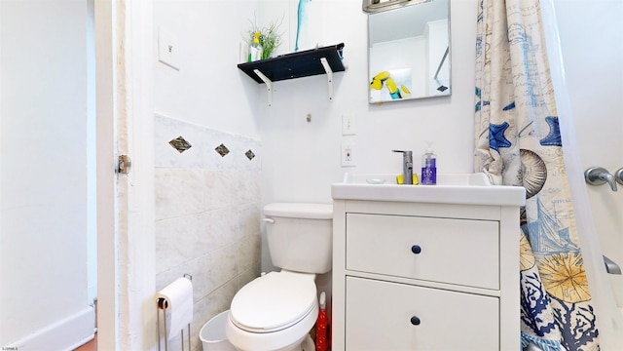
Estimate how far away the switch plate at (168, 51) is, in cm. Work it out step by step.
Endpoints: (159, 27), (178, 70)
Physical size: about 17.9 cm
Size in pixels = sqrt((178 - 159)^2 + (70 - 27)^2) = 47 px
Focal length: about 240 px
Depth = focal length * physical size / size in pixels = 240 * 17.9 / 47 = 91.4 cm
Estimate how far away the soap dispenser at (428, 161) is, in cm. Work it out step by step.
Endpoints: (428, 142), (428, 184)
Physical size: about 20.2 cm
Size in pixels = 184 - 142 = 42 px
Depth = focal length * physical size / size in pixels = 240 * 20.2 / 42 = 115.4 cm
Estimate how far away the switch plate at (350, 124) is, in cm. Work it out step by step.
Endpoints: (348, 113), (348, 135)
Physical size: about 12.6 cm
Size in pixels = 135 - 113 = 22 px
Depth = focal length * physical size / size in pixels = 240 * 12.6 / 22 = 137.5 cm
